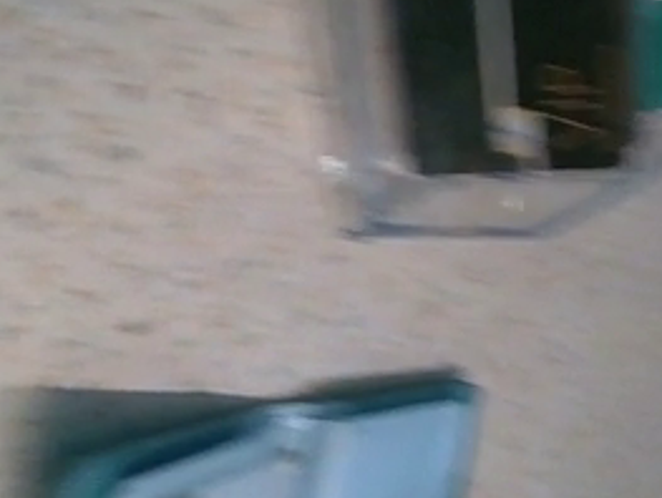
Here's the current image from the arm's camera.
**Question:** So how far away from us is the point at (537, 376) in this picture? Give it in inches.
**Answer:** About 13.4 in from the camera.

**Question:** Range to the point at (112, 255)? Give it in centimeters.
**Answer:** About 19.6 cm.

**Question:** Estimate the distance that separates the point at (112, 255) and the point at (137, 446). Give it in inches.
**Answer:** Roughly 1.5 in in a straight line.

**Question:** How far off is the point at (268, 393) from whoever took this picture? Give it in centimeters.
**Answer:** Roughly 23.8 cm.

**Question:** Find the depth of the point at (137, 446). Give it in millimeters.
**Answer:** Roughly 194 mm.

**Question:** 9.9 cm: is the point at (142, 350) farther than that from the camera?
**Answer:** yes

